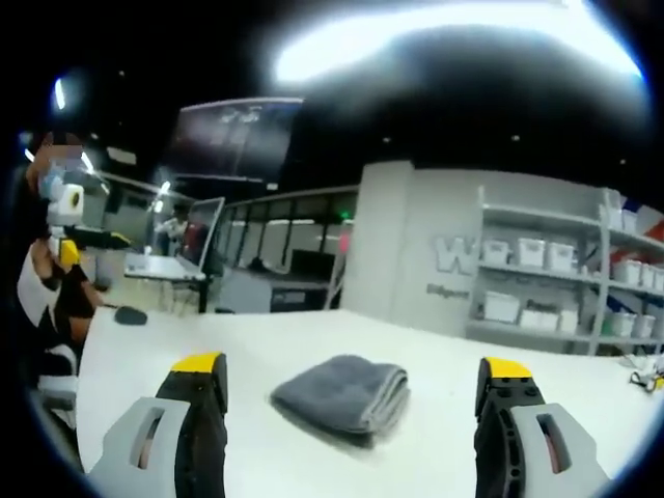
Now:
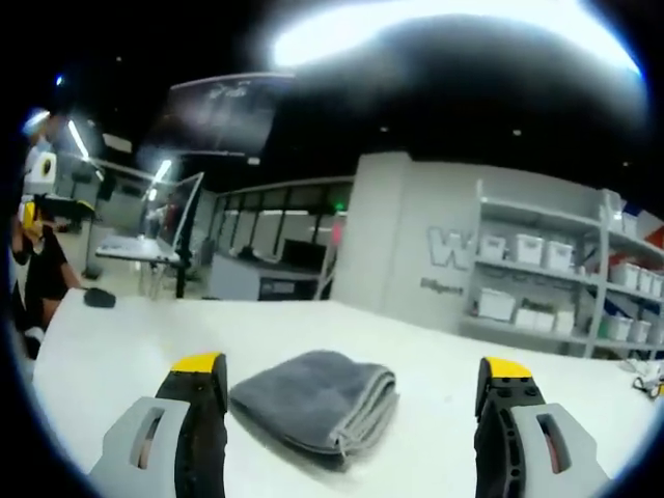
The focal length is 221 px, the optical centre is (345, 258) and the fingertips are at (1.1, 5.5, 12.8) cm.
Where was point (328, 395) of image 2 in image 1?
[354, 390]
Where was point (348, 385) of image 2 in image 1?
[369, 381]
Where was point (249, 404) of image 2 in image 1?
[290, 399]
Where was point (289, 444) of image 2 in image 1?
[324, 430]
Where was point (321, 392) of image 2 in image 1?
[348, 387]
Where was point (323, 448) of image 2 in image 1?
[355, 428]
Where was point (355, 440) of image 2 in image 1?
[380, 421]
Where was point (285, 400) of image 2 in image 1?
[320, 395]
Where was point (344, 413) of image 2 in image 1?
[368, 402]
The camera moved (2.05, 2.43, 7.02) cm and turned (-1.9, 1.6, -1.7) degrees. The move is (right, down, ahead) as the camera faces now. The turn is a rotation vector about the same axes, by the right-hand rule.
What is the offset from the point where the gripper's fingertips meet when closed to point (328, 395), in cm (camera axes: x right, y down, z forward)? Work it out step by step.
In image 1: (354, 390)
Lens distortion: too large to triangulate
Depth: about 23.0 cm
Right of the camera: about -2.1 cm
Down from the camera: about 16.6 cm
From the fingertips = (right, down, depth) - fingertips = (-2.1, 16.6, 23.0) - (1.1, 5.5, 12.8) = (-3.2, 11.1, 10.2) cm
Between the fingers? no
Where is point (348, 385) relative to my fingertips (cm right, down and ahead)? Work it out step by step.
In image 1: (369, 381)
Lens distortion: too large to triangulate
Depth: about 25.7 cm
Right of the camera: about 0.3 cm
Down from the camera: about 16.6 cm
From the fingertips = (right, down, depth) - fingertips = (0.3, 16.6, 25.7) - (1.1, 5.5, 12.8) = (-0.8, 11.1, 12.9) cm
Between the fingers? no
